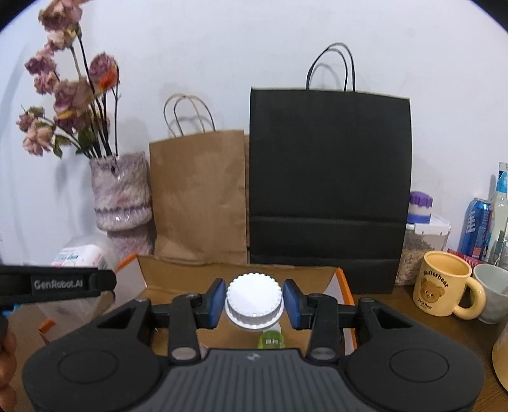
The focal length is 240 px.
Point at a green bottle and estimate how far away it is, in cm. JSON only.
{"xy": [270, 341], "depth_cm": 24.0}
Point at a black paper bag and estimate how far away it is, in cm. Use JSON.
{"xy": [328, 189], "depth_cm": 33.2}
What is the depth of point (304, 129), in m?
0.315
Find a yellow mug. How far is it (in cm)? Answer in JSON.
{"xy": [444, 288], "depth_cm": 26.1}
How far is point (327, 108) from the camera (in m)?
0.299
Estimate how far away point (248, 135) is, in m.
0.400
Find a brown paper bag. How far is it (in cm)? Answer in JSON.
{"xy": [198, 196], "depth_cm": 41.5}
